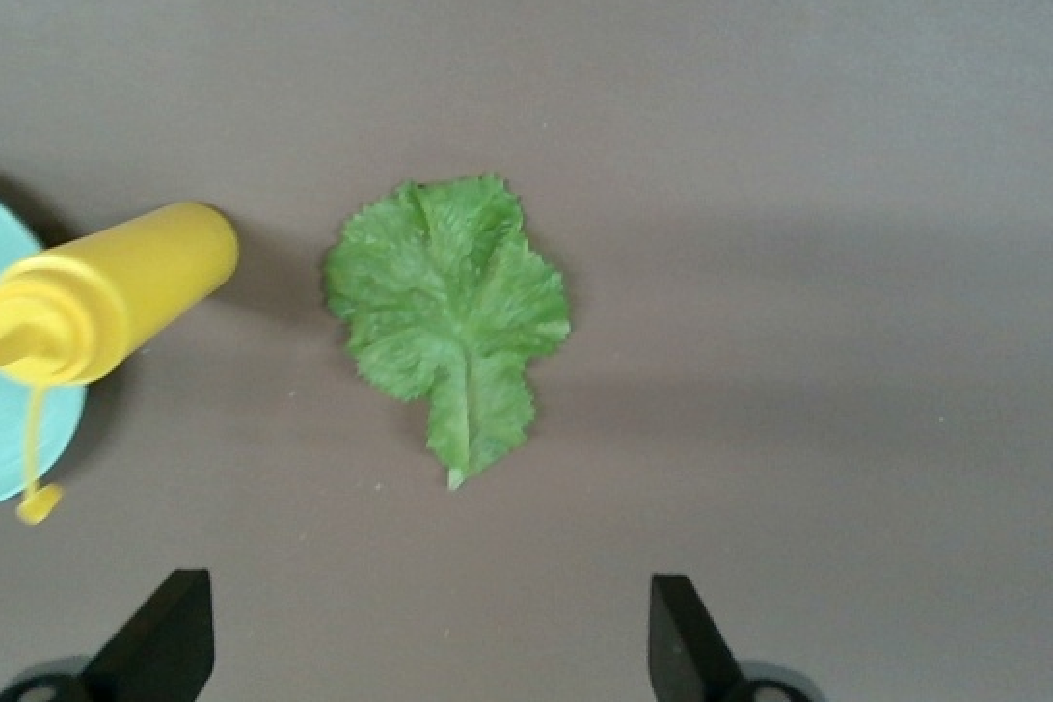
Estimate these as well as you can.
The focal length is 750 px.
The real width of the leaf located at column 436, row 282 is roughly 4 in.
